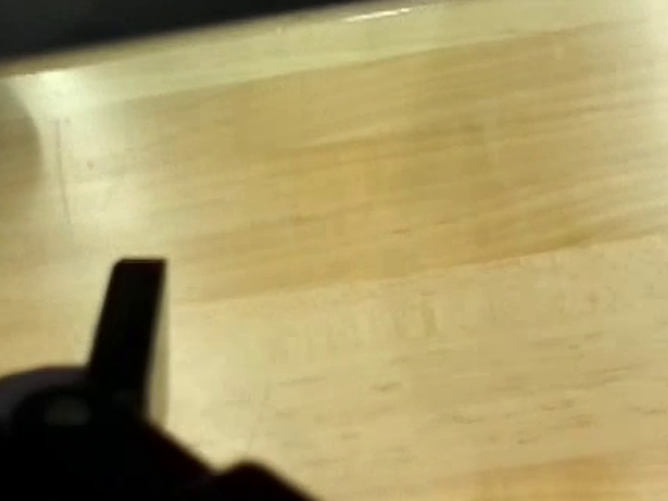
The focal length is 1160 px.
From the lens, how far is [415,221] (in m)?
0.42

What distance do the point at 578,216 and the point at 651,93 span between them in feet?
0.16

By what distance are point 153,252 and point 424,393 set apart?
112 millimetres

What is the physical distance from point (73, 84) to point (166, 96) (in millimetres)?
33

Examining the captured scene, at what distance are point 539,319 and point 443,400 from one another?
47mm

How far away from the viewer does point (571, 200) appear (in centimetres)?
41.8

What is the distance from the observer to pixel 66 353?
16.75 inches

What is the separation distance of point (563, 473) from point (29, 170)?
226mm

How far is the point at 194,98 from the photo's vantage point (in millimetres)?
404

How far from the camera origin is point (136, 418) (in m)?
0.12

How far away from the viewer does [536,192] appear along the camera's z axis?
1.367ft

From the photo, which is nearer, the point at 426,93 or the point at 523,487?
the point at 426,93

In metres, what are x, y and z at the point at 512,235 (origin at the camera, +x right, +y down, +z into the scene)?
(0.064, -0.006, 0.420)

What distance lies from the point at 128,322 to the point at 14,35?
135.4cm

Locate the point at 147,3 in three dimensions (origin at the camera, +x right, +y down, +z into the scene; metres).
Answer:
(-0.230, -0.303, 1.397)

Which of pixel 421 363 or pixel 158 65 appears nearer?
pixel 158 65

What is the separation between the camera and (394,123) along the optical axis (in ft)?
1.34

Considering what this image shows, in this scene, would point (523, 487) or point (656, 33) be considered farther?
point (523, 487)

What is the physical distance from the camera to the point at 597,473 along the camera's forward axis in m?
0.44

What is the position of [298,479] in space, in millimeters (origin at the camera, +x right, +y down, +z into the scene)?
(-14, 86, 439)

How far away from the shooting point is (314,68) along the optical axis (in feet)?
1.32
